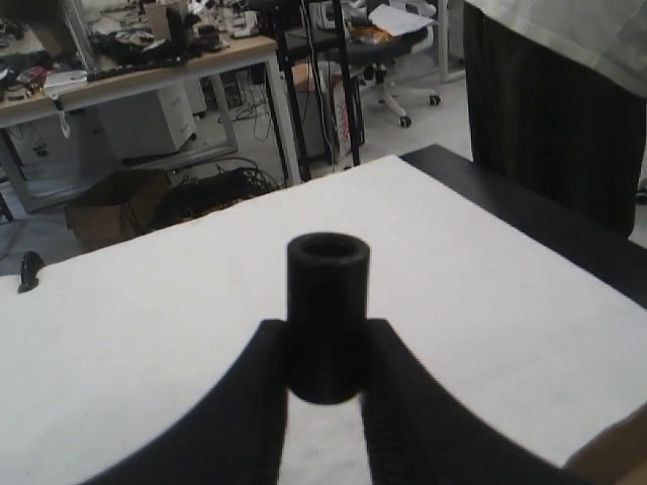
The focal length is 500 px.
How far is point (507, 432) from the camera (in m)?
0.334
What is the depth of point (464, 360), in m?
0.393
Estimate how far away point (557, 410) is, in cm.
34.3
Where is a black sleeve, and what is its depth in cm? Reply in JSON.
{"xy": [328, 293], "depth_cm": 10.1}
